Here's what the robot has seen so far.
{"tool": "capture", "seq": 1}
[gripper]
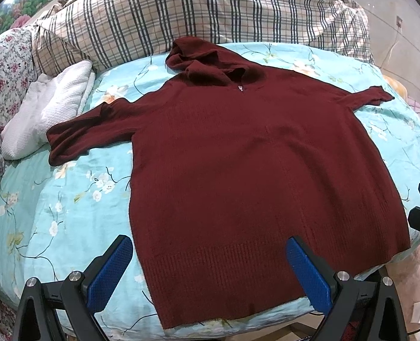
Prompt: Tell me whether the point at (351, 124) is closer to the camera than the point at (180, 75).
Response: Yes

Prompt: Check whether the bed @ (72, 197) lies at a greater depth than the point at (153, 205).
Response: Yes

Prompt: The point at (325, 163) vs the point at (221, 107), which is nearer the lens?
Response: The point at (325, 163)

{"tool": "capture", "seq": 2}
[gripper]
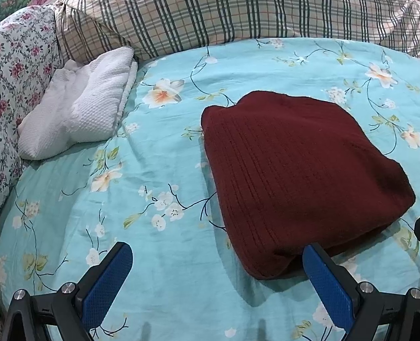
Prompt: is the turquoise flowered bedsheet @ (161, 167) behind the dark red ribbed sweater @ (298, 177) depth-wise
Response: Yes

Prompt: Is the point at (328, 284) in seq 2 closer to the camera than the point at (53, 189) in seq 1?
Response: Yes

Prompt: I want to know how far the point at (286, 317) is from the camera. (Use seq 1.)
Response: 6.2 in

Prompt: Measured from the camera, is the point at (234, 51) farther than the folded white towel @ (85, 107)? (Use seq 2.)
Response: Yes

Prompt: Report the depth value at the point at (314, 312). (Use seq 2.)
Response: 5.9 in

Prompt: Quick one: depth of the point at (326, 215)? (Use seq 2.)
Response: 6.2 in

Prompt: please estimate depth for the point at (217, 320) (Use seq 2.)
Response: 6.5 in

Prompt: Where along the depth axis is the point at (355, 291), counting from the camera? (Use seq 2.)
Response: 2.3 in

